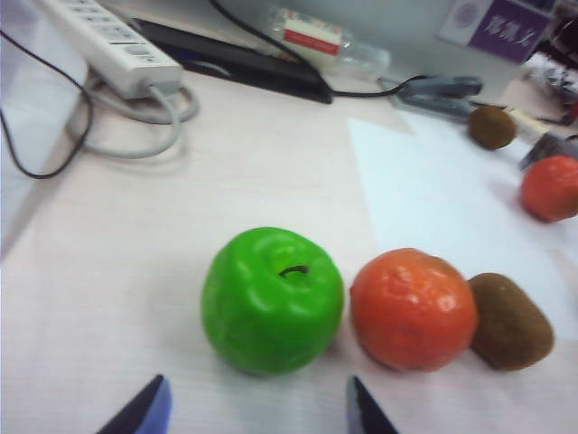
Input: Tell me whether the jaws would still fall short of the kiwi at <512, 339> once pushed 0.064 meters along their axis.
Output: yep
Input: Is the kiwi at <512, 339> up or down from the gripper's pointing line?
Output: down
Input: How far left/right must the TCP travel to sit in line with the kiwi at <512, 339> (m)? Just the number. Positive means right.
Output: 0.153
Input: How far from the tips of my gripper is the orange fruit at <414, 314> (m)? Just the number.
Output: 0.156
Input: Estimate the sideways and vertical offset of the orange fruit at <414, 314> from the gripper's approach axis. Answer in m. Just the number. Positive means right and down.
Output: 0.074, 0.080
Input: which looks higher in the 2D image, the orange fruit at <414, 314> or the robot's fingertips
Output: the orange fruit at <414, 314>
